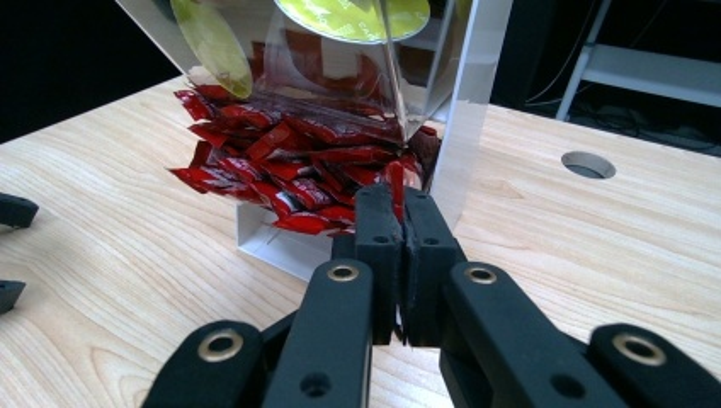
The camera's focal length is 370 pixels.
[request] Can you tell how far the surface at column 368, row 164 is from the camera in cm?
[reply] approx. 18cm
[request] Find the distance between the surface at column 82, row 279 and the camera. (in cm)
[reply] approx. 26cm
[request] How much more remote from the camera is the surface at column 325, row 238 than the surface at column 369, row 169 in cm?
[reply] approx. 11cm
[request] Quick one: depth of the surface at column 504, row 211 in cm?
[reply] approx. 31cm
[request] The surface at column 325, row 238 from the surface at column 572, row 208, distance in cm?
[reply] approx. 21cm
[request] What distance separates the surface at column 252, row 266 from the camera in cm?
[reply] approx. 27cm
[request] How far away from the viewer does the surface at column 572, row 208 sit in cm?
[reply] approx. 32cm
